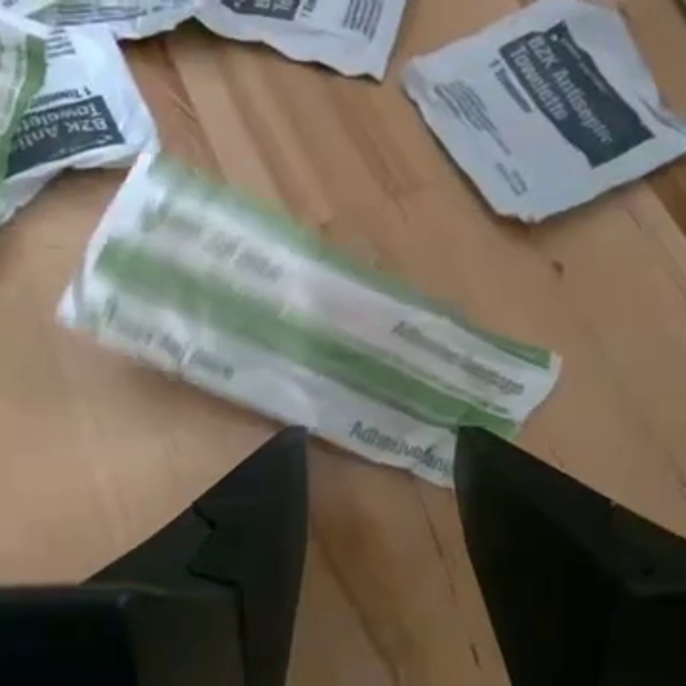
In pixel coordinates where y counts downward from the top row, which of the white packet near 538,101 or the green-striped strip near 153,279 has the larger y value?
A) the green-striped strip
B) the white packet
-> A
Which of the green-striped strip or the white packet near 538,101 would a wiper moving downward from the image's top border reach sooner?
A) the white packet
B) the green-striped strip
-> A
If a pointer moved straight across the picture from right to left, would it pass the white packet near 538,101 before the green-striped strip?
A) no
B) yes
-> B
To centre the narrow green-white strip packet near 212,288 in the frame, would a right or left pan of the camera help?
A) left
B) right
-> A
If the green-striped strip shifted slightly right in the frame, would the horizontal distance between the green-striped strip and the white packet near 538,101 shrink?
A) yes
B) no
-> A
